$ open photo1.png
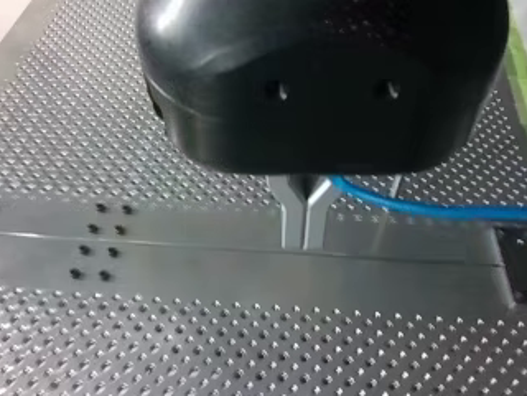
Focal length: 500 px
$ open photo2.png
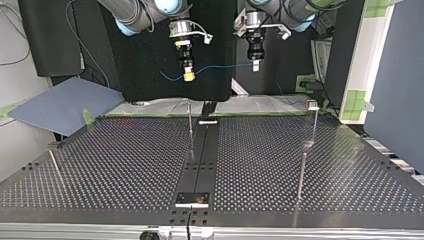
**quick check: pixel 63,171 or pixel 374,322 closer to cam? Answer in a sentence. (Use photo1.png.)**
Pretty sure it's pixel 374,322.

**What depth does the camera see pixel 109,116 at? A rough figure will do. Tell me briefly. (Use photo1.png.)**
Looks like 690 millimetres.

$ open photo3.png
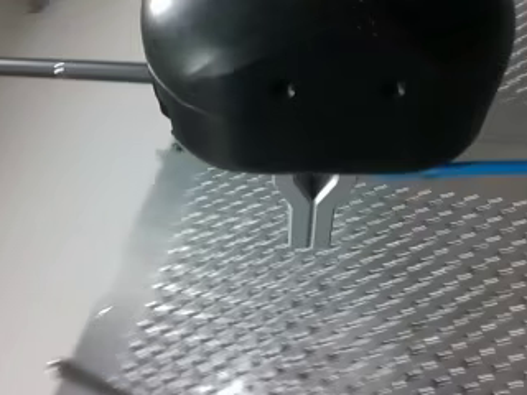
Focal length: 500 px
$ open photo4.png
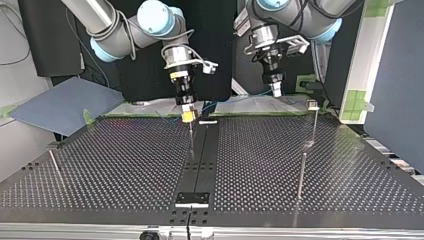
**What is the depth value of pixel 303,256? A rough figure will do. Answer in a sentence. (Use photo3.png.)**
Its depth is about 457 millimetres.

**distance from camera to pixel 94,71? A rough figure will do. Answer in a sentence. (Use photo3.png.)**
It's 736 millimetres away.

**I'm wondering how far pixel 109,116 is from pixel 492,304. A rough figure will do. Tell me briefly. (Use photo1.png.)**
roughly 528 millimetres

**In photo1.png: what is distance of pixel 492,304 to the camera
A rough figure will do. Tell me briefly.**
503 millimetres or so.

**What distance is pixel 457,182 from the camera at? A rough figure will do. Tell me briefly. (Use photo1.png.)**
Maybe 616 millimetres.

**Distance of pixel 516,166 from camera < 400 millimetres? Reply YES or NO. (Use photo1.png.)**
NO

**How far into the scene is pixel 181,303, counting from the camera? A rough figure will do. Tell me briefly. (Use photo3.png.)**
Estimated at 460 millimetres.

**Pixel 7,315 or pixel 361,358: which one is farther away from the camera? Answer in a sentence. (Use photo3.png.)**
My answer is pixel 7,315.

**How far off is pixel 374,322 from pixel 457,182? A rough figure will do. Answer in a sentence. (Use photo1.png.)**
I get 230 millimetres.

